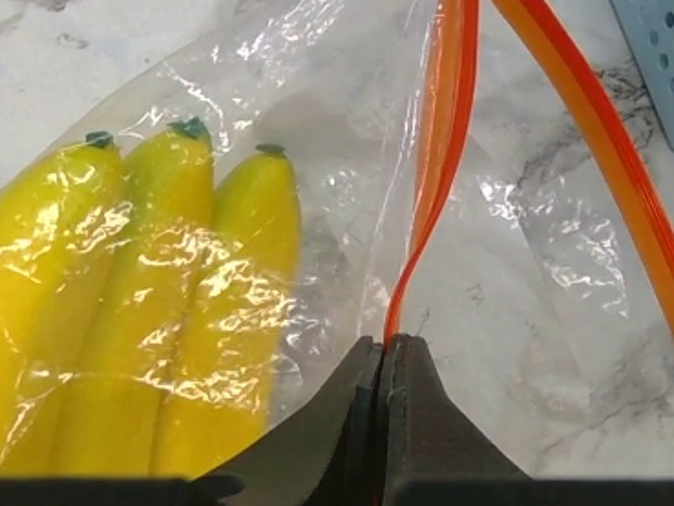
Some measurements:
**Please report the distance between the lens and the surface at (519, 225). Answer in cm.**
34 cm

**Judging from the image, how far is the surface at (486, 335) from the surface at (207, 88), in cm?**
17 cm

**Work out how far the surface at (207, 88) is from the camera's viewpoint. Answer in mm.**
330 mm

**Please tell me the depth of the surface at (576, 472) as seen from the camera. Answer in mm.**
301 mm

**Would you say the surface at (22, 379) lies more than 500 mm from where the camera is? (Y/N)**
N

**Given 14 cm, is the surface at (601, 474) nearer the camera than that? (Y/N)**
N

